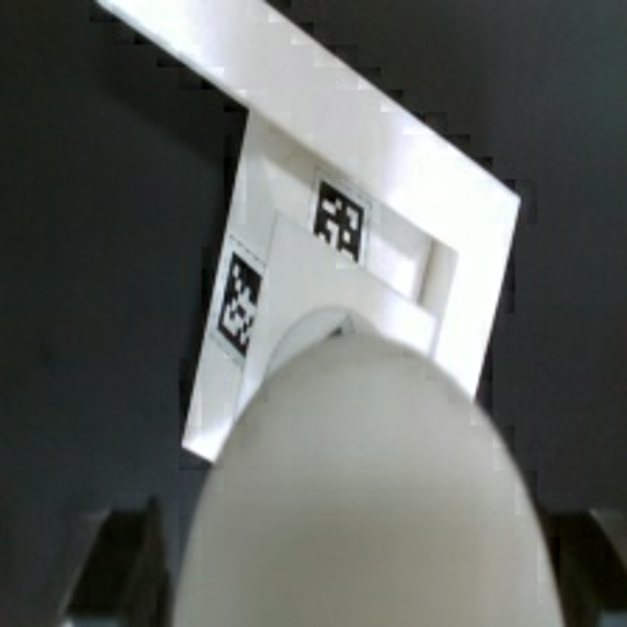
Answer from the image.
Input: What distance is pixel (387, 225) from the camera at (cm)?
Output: 19.4 cm, roughly.
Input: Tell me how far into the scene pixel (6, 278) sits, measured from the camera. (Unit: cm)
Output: 18.6 cm.
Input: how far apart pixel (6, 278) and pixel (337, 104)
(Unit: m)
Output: approx 0.144 m
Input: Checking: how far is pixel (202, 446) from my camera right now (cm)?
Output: Roughly 19.2 cm from the viewpoint.
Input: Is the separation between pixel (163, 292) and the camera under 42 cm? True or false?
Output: true
